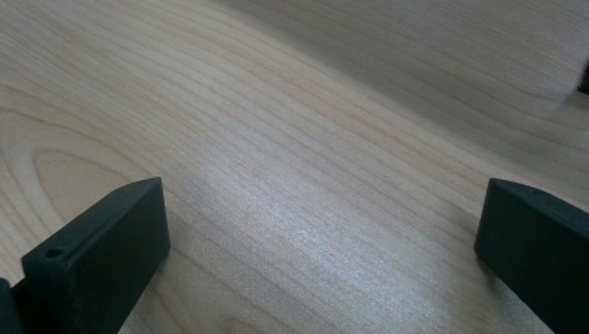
Tell me: the spot at pixel (x=217, y=172) or the spot at pixel (x=138, y=66), which is nearer the camera? Answer in a sentence. Pretty sure it's the spot at pixel (x=217, y=172).
Tell me: the spot at pixel (x=382, y=95) or the spot at pixel (x=247, y=319), which is nearer the camera? Answer in a sentence. Pretty sure it's the spot at pixel (x=247, y=319).
Tell me: the spot at pixel (x=457, y=30) or the spot at pixel (x=291, y=284), which is nearer the camera? Answer in a sentence. Pretty sure it's the spot at pixel (x=291, y=284).
Quick one: depth of the spot at pixel (x=70, y=49)? A rough figure will do. Tell me briefly. Approximately 7 in.
Calculate the distance from the spot at pixel (x=70, y=49) to the spot at pixel (x=457, y=30). A rough figure will do. Tell me briefly. About 9 in, straight-line.
Determine the distance from the spot at pixel (x=247, y=319) to the spot at pixel (x=138, y=66). A rough figure will do. Answer in a sentence. My estimate is 5 in.
